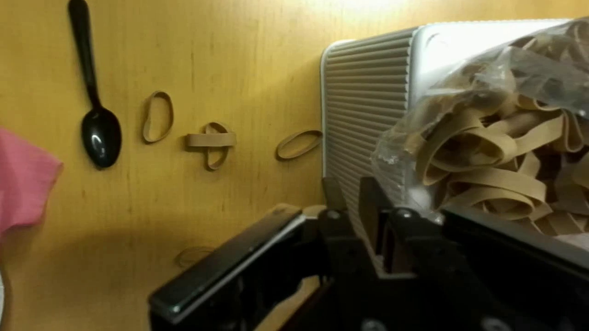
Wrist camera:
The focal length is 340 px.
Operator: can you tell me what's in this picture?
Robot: a dark gripper is over a wooden surface with a black spoon, some loose tan rubber bands, something pink at the edge, and a clear plastic bag of more bands by a whitish ridged box.
Operator: Work out how far the surface at (139, 14) is from the white box seen at (368, 83).
Robot: About 22.6cm
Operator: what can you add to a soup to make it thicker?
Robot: a cornstarch slurry
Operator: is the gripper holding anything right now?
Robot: doesn't look like it
Operator: Tell me how far into the scene the surface at (455, 93) sits, measured from the camera.
Robot: About 21.0cm
Operator: Which of the two, the surface at (139, 14) or the surface at (310, 280), is further from the camera?
Robot: The surface at (310, 280)
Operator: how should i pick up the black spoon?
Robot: gently grip it by the handle
Operator: Relative to the white box seen at (368, 83), how far back does the surface at (32, 266) sit?
Robot: About 5.8cm
